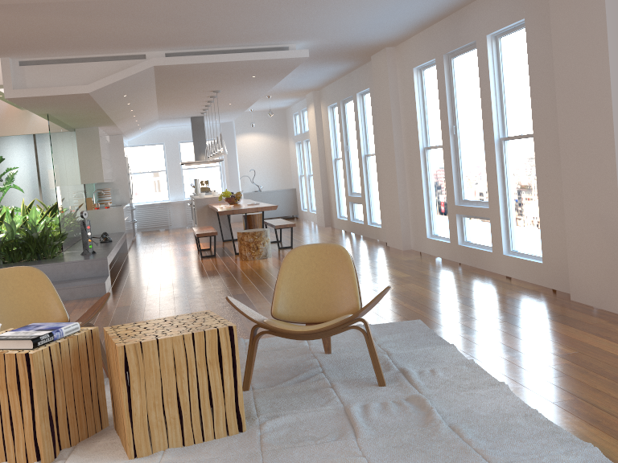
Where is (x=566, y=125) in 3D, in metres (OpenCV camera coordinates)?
(1.96, -0.80, 5.38)

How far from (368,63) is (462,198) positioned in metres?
3.53

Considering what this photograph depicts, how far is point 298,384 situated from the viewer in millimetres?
4038

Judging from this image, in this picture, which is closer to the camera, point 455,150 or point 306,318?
point 306,318

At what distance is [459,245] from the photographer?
7995 mm

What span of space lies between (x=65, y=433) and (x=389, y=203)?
23.0ft

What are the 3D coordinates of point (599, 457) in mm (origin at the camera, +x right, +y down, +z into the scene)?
(1127, 879, 2795)

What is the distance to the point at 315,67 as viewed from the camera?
10678 millimetres

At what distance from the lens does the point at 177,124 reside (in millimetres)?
16976

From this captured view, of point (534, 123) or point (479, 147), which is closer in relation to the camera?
point (534, 123)

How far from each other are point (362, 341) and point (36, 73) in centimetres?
519

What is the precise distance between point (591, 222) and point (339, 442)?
3.00m

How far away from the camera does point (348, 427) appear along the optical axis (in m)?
3.34

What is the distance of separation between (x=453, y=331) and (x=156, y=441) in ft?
7.95

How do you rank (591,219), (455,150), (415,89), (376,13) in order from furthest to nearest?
(415,89) → (455,150) → (376,13) → (591,219)

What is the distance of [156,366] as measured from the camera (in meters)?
3.24

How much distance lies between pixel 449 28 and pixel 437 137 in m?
1.44

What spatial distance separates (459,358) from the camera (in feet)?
14.2

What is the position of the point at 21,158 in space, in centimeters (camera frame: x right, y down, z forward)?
(-523, -133, 1299)

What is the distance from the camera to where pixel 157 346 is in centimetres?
327

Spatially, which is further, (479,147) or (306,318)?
(479,147)

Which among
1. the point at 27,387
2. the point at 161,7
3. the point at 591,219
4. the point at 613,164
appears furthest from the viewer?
the point at 161,7

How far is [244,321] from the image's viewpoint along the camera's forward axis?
19.5 feet
